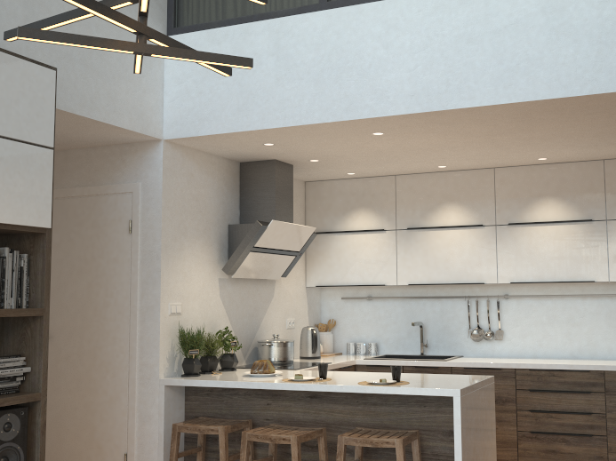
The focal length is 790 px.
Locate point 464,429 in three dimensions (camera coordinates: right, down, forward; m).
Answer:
(0.86, 1.09, 4.28)

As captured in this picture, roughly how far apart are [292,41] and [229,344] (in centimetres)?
212

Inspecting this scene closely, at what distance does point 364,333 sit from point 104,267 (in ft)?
8.58

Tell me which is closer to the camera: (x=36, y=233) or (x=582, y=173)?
(x=36, y=233)

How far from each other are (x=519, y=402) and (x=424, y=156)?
6.51 ft

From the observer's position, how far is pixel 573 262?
601cm

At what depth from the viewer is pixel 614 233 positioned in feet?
19.3

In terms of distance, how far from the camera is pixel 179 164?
5.40 metres

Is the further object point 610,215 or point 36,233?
point 610,215

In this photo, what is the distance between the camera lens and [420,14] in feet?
14.8

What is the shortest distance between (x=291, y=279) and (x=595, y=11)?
356 cm

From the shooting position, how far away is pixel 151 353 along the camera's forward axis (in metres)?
5.16

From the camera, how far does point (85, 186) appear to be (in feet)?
18.1

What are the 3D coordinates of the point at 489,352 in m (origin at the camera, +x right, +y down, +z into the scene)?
(1.53, 1.02, 6.57)

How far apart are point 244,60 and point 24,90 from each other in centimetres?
194

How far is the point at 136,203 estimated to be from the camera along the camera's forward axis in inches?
209

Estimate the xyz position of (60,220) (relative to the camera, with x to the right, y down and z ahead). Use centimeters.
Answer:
(-171, -7, 559)

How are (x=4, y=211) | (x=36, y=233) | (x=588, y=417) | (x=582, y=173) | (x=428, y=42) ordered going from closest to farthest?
(x=4, y=211) → (x=36, y=233) → (x=428, y=42) → (x=588, y=417) → (x=582, y=173)

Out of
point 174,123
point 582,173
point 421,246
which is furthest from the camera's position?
point 421,246

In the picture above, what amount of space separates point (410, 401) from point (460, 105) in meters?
1.74

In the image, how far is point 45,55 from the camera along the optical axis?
14.3 ft

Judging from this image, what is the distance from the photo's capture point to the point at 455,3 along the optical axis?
4.42 meters

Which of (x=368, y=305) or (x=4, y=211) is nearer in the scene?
(x=4, y=211)
